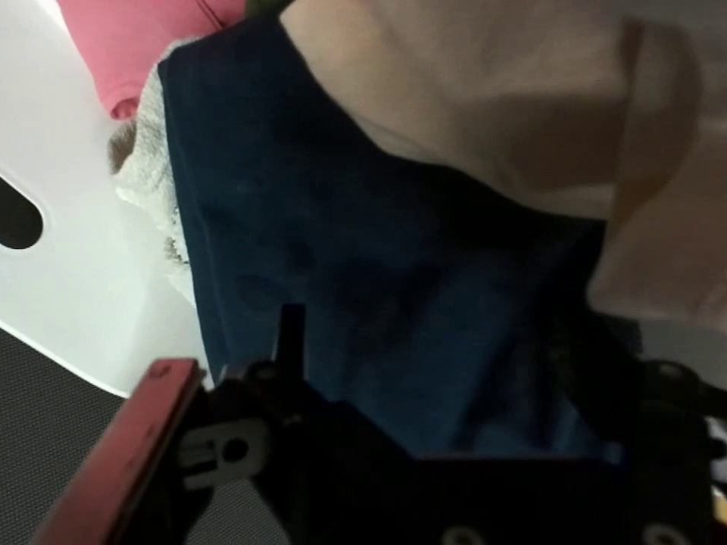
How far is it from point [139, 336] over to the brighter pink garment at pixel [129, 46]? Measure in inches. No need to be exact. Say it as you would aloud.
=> Seven inches.
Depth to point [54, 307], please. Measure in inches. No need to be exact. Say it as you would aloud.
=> Twelve inches.
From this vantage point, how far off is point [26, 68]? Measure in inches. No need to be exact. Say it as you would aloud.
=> Twelve inches.
